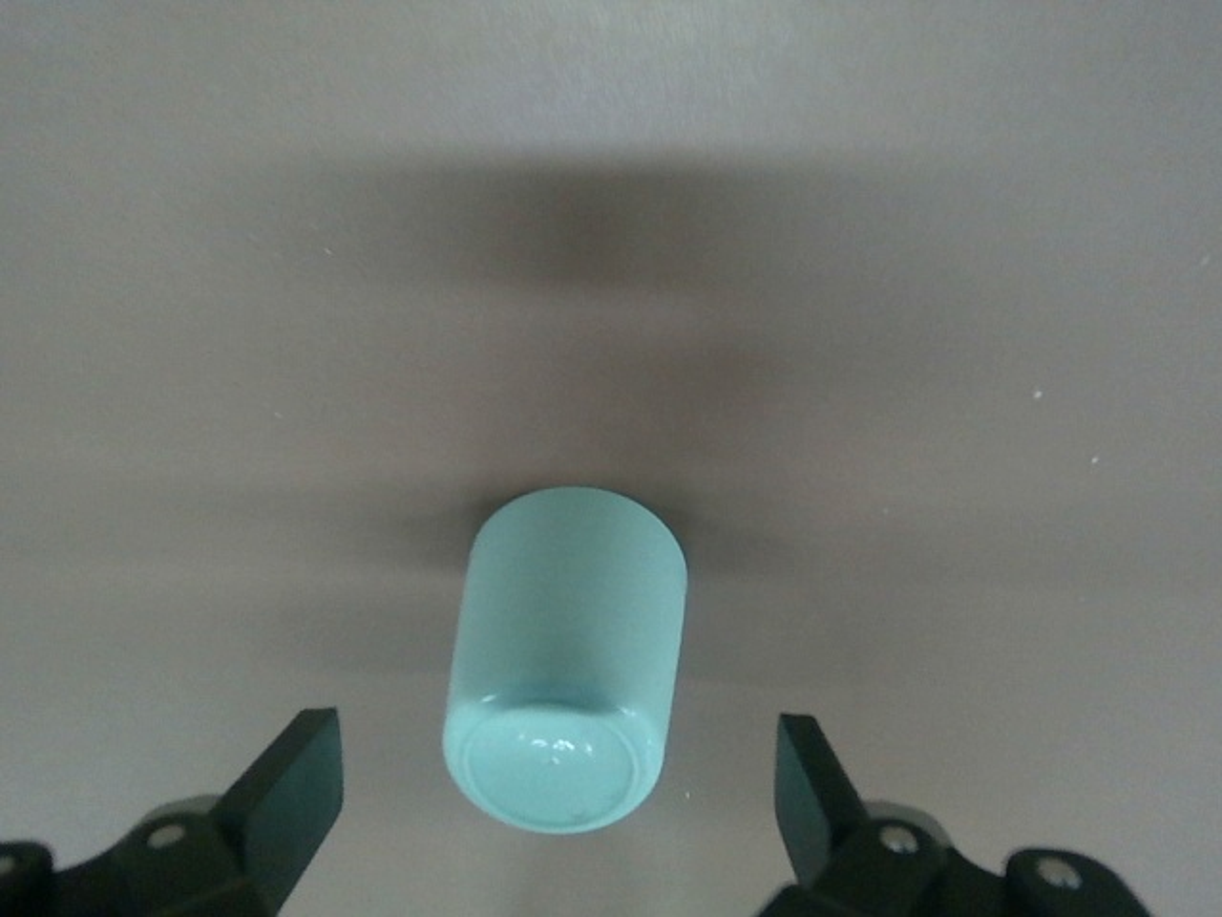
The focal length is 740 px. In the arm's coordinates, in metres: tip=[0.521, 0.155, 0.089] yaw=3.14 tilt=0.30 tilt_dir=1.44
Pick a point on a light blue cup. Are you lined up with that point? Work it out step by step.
Light blue cup: pixel (569, 621)
Spot straight below the gripper: (570, 706)
Gap right in the picture ≈ -0.002 m
Gap up in the picture ≈ 0.006 m
Picture right, in the arm's axes = (cos(yaw), sin(yaw)) = (cos(3.14), sin(3.14)) = (-1.000, 0.002)
Picture up, in the arm's axes = (-sin(yaw), cos(yaw)) = (-0.002, -1.000)
Move = gap right · picture right + gap up · picture up = -0.002 · (-1.000, 0.002) + 0.006 · (-0.002, -1.000) = (0.002, -0.006) m
Goal = tip + move = (0.521, 0.155) + (0.002, -0.006) = (0.523, 0.149) m
Length of the move = √(0.002² + (-0.006)²) = 0.006 m
Lined up (within 0.02 m)? 0.006 < 0.02, so yes
